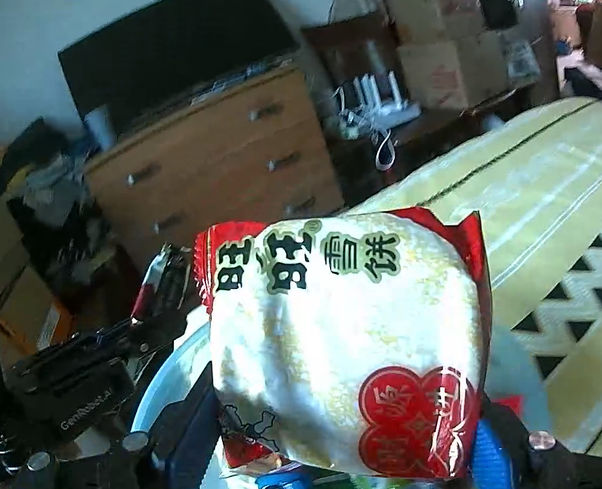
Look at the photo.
If I'm looking through this camera, how far away is pixel (x=531, y=122) (centimeters)?

around 83.2 centimetres

Which one's further back, pixel (x=557, y=78) or pixel (x=287, y=129)?

pixel (x=557, y=78)

Okay, how far behind pixel (x=600, y=424) does pixel (x=138, y=10) sit (centimeters)?

around 85.6 centimetres

How far is pixel (x=450, y=406) from where the picture was taken (centimeters)?

around 7.2 centimetres

Please report the distance between the lens and pixel (x=371, y=116). (in centimeters)

around 136.6 centimetres

Tell me how far it is between pixel (x=371, y=116) and pixel (x=138, y=10). (in centimeters)

around 104.0 centimetres

